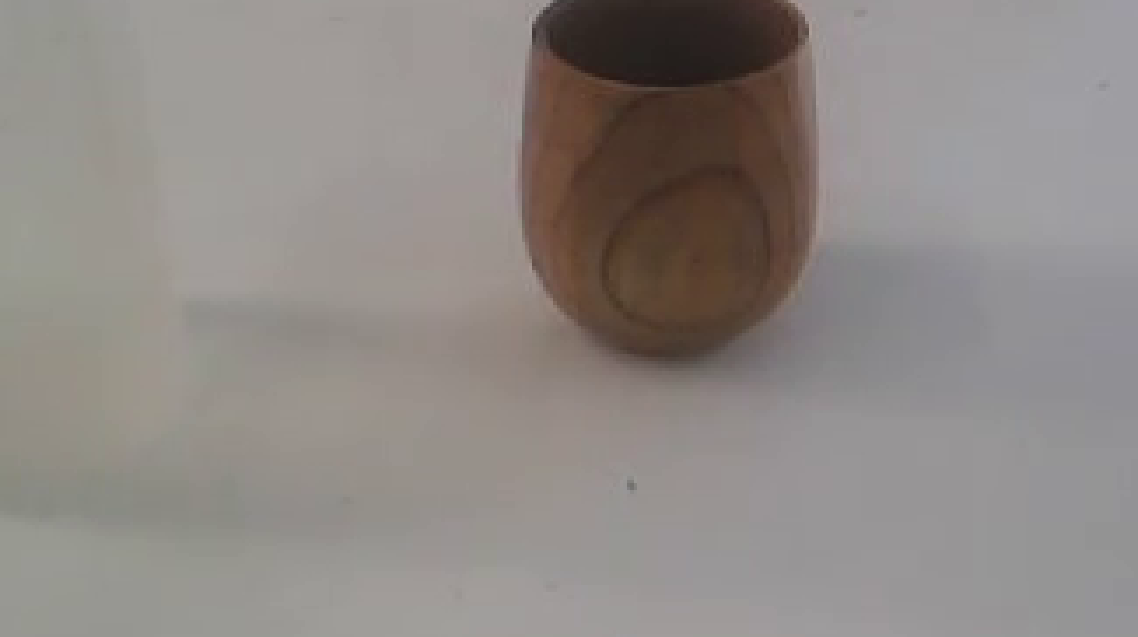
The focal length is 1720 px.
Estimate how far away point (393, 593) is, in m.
0.398
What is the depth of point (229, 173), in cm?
57.4
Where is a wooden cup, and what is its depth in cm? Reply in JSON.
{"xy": [625, 222], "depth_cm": 43.3}
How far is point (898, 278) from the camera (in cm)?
50.8
